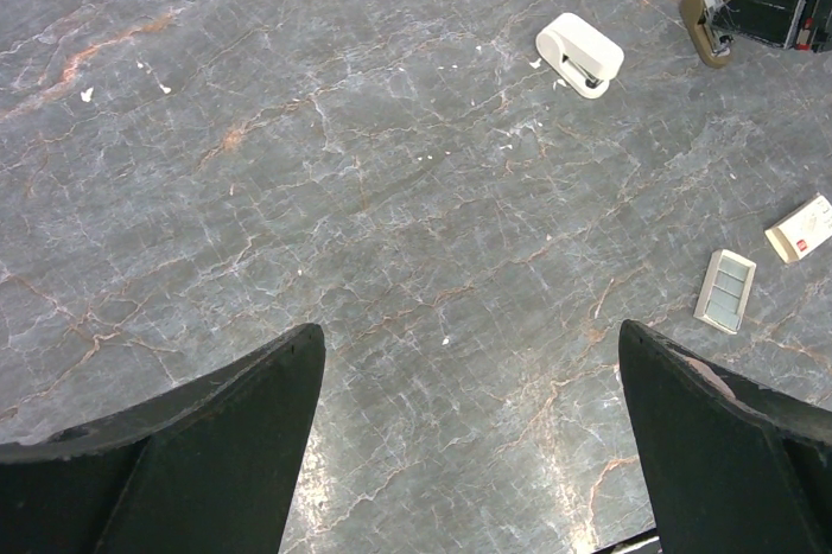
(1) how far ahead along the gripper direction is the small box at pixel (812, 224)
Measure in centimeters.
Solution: 19.8 cm
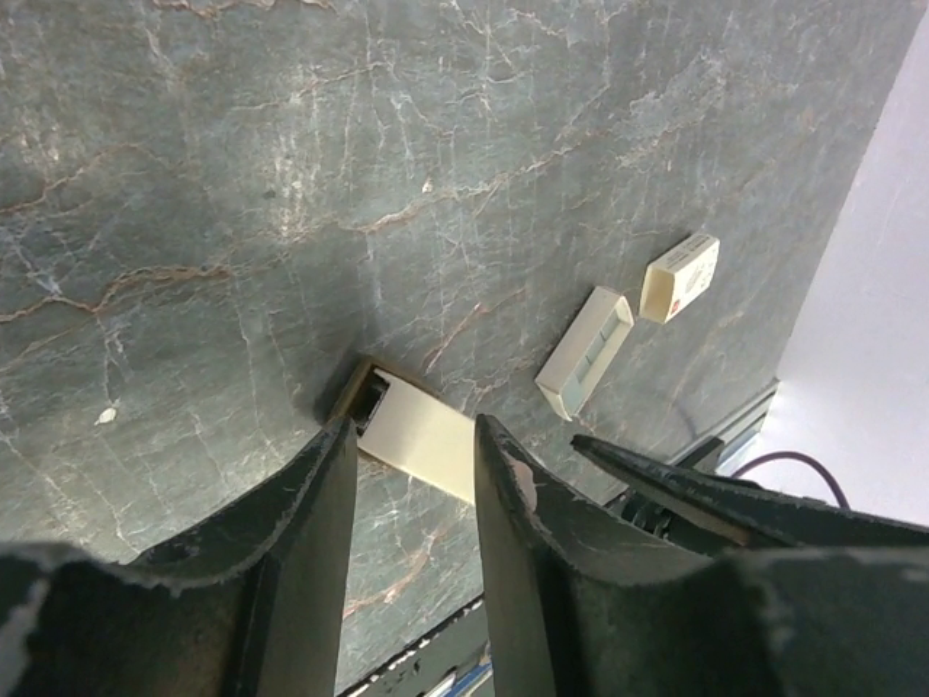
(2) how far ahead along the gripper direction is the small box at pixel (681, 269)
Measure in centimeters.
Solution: 15.4 cm
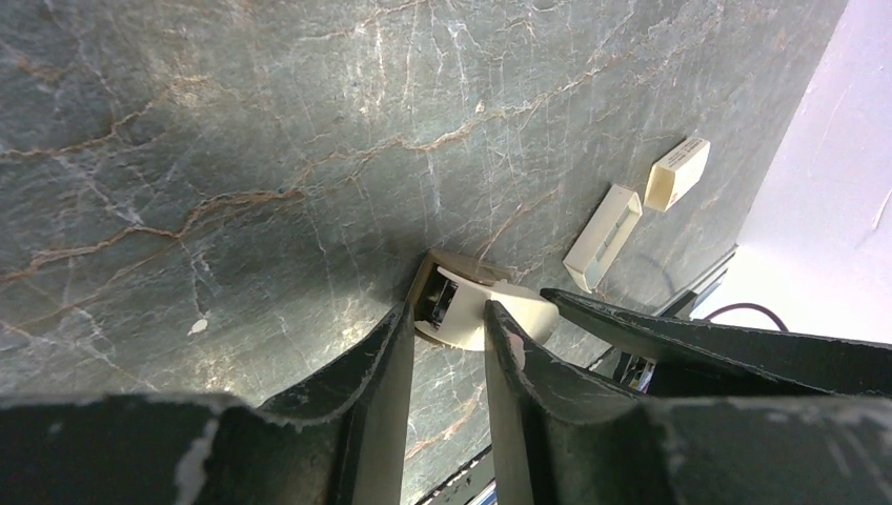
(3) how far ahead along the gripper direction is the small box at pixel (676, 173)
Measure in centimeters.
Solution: 13.6 cm
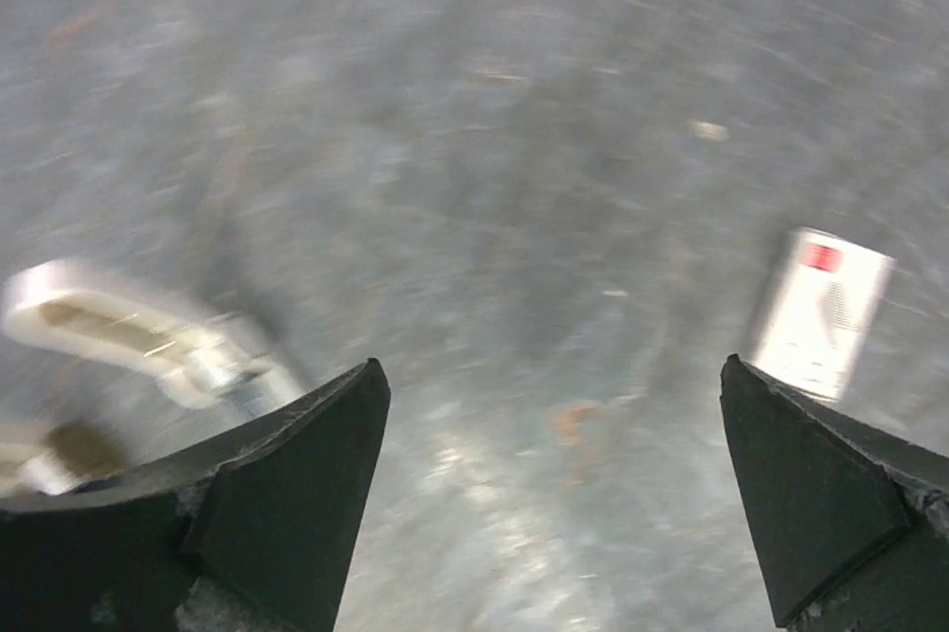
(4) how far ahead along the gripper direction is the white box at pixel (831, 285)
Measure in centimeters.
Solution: 5.5 cm
